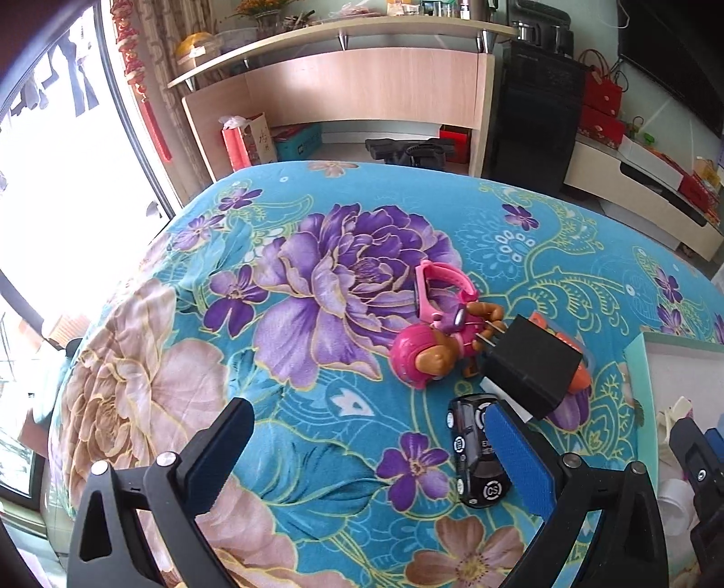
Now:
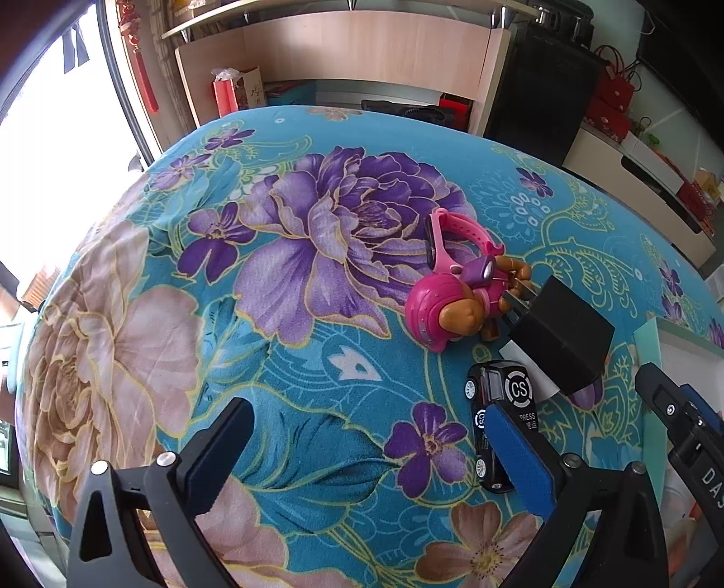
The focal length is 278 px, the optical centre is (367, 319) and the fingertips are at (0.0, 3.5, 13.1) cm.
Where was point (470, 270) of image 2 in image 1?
[449, 316]
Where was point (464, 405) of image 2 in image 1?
[446, 433]
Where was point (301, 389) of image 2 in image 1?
[309, 424]
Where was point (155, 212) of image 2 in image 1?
[179, 272]
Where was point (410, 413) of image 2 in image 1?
[398, 441]
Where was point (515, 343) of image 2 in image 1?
[488, 379]
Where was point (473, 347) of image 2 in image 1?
[456, 383]
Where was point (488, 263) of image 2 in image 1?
[459, 311]
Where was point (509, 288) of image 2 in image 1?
[481, 330]
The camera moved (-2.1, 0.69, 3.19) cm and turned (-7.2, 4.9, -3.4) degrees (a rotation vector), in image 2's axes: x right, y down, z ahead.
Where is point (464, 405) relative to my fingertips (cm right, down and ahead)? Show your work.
Match in image 1: (446, 433)
Lens distortion: small
Corrected for the turn = (446, 433) rotated by (7.2, -4.9, 3.4) degrees = (413, 396)
Disparity in x = 413 - 464 = -51 px
Pixels from centre = 413 - 367 = 46 px
Depth = (focal length × move right - pixels from centre × move ahead) / disparity = (278 × (-2.1) - 46 × 3.19) / (-51) = (-583.8 - 146.74) / (-51) = -730.54 / (-51) = 14.3 cm
Right of the camera ≈ 5.4 cm
Down from the camera ≈ 4.8 cm
From the fingertips = (right, down, depth) - fingertips = (5.4, 4.8, 14.3) - (0.0, 3.5, 13.1) = (5.4, 1.3, 1.2) cm
Between the fingers? no
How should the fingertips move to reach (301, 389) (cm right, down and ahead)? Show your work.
Match in image 1: (309, 424)
Lens distortion: too large to triangulate
Estimated depth ≈ 14.1 cm
Right of the camera ≈ -3.5 cm
Down from the camera ≈ 3.7 cm
From the fingertips = (right, down, depth) - fingertips = (-3.5, 3.7, 14.1) - (0.0, 3.5, 13.1) = (-3.5, 0.2, 1.0) cm
Between the fingers? maybe
